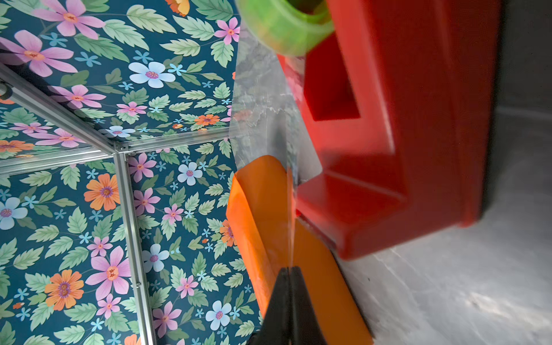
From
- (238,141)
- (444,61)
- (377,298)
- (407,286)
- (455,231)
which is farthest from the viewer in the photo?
(238,141)

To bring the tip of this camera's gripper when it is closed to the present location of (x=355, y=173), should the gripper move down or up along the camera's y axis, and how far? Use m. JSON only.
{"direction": "up", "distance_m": 0.048}

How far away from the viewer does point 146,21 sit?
33.4cm

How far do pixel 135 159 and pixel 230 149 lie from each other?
35.0 cm

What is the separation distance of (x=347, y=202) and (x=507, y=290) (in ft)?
0.256

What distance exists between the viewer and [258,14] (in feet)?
0.207

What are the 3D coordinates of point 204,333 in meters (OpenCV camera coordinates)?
(-0.306, 0.561, 0.693)

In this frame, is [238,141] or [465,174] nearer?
[465,174]

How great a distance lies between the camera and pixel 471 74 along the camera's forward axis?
0.061 m

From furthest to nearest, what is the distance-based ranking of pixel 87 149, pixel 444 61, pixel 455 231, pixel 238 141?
1. pixel 87 149
2. pixel 238 141
3. pixel 455 231
4. pixel 444 61

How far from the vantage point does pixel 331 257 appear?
0.650 feet

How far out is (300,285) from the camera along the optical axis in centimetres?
8.5

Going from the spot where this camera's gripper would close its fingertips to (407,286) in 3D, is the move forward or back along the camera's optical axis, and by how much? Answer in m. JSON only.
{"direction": "forward", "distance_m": 0.032}

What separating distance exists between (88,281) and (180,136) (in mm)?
524

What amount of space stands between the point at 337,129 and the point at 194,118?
70.4 centimetres

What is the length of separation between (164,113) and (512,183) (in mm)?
726

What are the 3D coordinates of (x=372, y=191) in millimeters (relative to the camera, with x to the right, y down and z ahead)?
(32, 9, 73)

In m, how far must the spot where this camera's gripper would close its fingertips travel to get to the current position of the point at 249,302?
0.816

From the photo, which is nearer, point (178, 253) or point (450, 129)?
point (450, 129)

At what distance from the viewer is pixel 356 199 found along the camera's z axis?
0.072 m

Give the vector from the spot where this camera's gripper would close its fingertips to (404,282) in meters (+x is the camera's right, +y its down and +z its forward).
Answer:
(0.077, 0.022, 0.034)

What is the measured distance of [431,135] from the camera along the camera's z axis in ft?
0.200

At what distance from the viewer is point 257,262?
189 millimetres

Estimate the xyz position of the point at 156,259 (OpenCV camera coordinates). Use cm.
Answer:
(-47.3, 31.0, 68.6)

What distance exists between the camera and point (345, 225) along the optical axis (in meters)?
0.062

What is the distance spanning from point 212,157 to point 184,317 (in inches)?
21.95

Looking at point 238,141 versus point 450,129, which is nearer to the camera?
point 450,129
